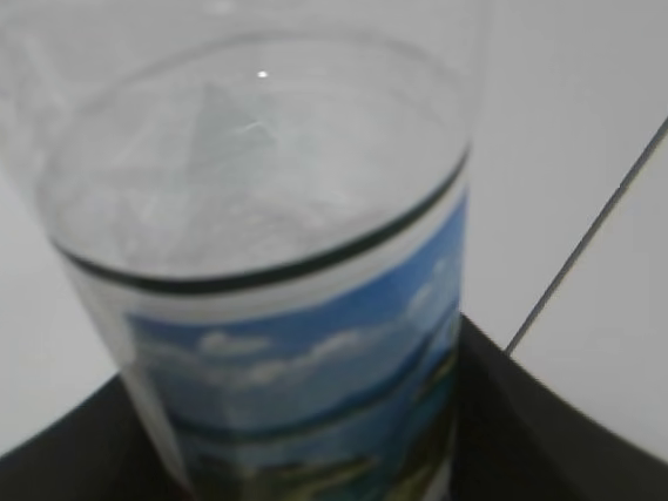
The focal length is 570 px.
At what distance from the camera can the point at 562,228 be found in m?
0.281

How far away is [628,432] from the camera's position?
0.317 m

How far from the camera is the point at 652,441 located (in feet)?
1.033

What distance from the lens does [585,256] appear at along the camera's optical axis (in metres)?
0.283

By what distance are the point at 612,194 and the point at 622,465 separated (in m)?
0.221

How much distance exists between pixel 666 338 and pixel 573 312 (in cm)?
4.2

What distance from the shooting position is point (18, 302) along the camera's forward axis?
28.7cm

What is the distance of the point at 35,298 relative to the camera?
0.958 feet

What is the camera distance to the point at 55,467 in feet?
0.225

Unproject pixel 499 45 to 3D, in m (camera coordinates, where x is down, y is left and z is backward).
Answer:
(-0.092, -0.074, -0.256)

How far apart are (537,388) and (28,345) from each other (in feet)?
0.821

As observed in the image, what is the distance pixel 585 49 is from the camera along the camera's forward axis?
0.242 metres

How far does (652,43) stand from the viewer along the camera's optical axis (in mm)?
231

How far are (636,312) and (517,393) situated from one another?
232mm

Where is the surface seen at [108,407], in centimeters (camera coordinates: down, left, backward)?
(2.2, 3.2, -8.2)

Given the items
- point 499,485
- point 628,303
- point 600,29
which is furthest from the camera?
point 628,303

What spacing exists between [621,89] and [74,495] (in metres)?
0.252

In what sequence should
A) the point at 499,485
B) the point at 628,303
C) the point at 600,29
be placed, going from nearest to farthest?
the point at 499,485 < the point at 600,29 < the point at 628,303

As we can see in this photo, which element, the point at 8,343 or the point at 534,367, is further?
the point at 534,367

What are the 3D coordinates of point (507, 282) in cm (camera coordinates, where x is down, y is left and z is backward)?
(1.6, -9.1, -30.6)

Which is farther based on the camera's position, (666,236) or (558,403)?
(666,236)

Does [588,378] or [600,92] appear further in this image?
[588,378]

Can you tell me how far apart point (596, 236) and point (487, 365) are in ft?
0.688
